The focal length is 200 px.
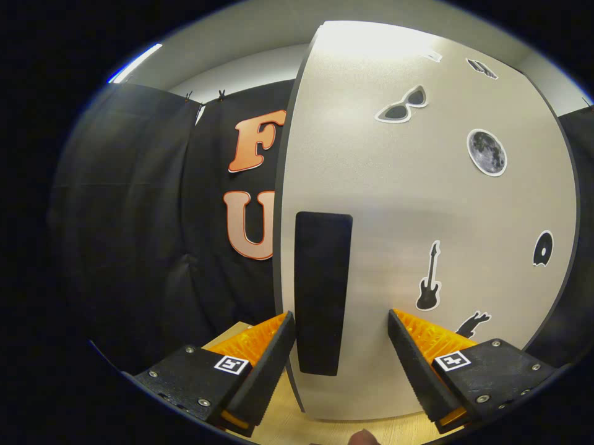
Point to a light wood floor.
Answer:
(333, 430)

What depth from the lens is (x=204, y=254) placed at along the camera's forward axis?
2.653 feet

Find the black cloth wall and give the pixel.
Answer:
(141, 216)

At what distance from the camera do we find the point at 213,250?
0.79m

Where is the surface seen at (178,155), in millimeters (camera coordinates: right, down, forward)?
(-611, -378, 832)

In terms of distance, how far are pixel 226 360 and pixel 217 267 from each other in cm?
79.3

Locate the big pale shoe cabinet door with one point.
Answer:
(432,216)

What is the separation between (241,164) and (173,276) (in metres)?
0.62

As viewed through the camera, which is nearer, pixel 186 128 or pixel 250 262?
pixel 250 262

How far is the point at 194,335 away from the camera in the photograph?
0.72m

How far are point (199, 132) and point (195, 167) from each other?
0.24 meters

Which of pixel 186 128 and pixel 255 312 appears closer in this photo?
pixel 255 312

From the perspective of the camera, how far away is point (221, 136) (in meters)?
0.81

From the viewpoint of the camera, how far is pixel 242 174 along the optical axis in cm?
74.6

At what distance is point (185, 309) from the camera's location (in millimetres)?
748

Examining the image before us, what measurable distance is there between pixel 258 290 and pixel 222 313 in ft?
0.90

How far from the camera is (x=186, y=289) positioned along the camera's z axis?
790 millimetres

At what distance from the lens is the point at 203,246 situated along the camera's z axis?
80.9 centimetres

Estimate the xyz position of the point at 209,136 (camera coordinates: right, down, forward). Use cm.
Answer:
(-44.8, -46.9, 83.9)
